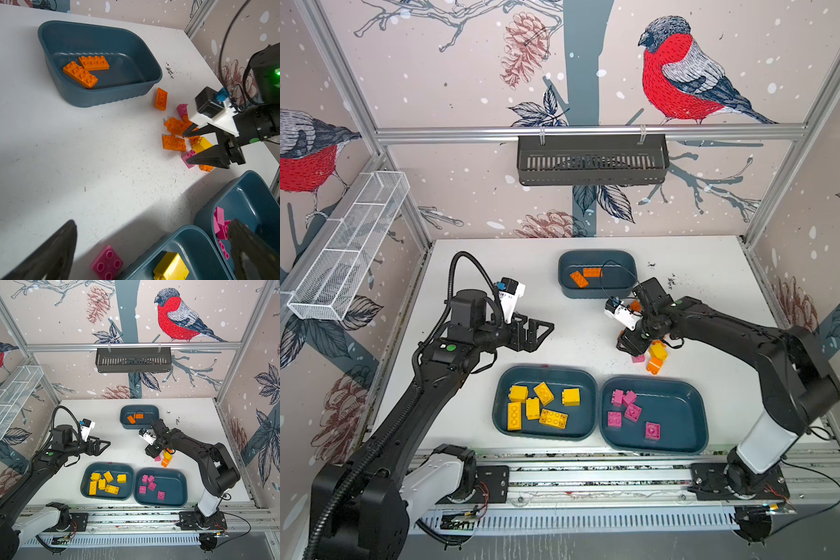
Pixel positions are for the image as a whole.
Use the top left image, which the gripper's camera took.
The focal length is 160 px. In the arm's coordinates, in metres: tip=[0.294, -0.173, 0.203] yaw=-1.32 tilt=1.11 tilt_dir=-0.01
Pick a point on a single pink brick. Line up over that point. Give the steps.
Single pink brick: pixel (107, 263)
Going straight down, the gripper lands at: (93, 239)
Gap right in the image ≈ 0.020 m
Gap up in the image ≈ -0.026 m
Image right, in the arm's axes = (cos(yaw), sin(yaw)) = (cos(-1.32), sin(-1.32)) = (0.248, -0.969)
Image up, in the arm's axes = (-sin(yaw), cos(yaw)) = (0.969, 0.248)
Move = gap right × image right + gap up × image up = 0.020 × (0.248, -0.969) + (-0.026) × (0.969, 0.248) = (-0.020, -0.026) m
Target = tip + move = (0.294, -0.173) + (-0.020, -0.026) = (0.274, -0.199) m
Distance to move = √((-0.020)² + (-0.026)²) = 0.033 m
Already lined up (within 0.02 m)? 0.033 ≥ 0.02, so no
